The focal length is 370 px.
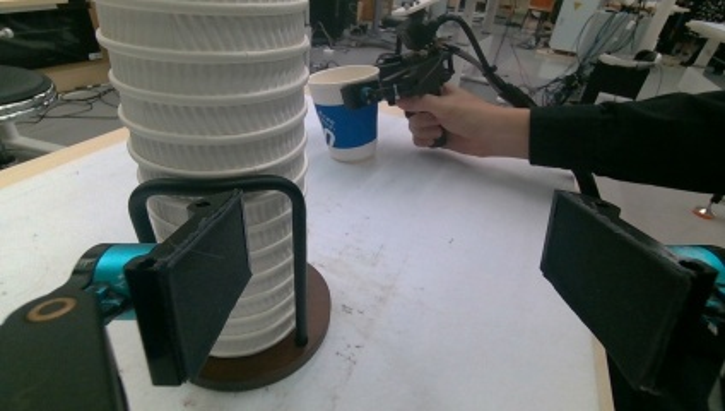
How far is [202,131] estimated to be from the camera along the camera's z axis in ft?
0.441

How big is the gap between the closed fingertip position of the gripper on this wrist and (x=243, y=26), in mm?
83

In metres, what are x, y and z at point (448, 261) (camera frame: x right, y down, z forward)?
(0.072, 0.047, 0.312)

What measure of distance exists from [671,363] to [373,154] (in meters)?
0.402

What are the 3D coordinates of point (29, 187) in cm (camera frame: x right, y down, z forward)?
(-31.1, -1.7, 34.4)

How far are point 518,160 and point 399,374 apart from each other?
0.363 meters

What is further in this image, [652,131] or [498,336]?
[652,131]

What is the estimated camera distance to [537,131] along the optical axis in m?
0.397

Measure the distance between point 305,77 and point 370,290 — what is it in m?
0.170

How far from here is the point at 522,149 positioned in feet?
1.358

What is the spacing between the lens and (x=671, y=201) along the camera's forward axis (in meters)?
1.802

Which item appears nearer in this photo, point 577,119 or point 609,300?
point 609,300

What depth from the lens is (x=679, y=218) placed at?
167.8 cm

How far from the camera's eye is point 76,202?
33.1 centimetres

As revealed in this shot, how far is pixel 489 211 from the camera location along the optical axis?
38.1 cm

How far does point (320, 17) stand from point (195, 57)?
3856 millimetres

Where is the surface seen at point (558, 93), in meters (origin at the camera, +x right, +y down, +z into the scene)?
(1.423, -0.816, 2.686)

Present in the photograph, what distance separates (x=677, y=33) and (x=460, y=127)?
3920mm

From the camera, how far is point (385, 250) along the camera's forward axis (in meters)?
0.315

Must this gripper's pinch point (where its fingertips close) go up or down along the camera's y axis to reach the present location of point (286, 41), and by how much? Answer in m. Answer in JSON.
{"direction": "up", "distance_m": 0.068}

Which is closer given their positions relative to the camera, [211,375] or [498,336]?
[211,375]

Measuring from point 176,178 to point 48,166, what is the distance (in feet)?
1.171

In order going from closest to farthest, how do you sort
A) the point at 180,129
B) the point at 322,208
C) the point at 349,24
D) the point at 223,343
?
the point at 180,129 → the point at 223,343 → the point at 322,208 → the point at 349,24

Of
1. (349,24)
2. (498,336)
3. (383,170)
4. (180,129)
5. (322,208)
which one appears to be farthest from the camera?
(349,24)

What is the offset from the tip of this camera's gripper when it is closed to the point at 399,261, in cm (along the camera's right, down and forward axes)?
(2.0, 3.8, 19.2)

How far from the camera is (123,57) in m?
0.125

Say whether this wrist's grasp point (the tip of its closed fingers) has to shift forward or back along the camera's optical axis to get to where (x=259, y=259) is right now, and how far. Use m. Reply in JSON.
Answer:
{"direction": "forward", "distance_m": 0.063}
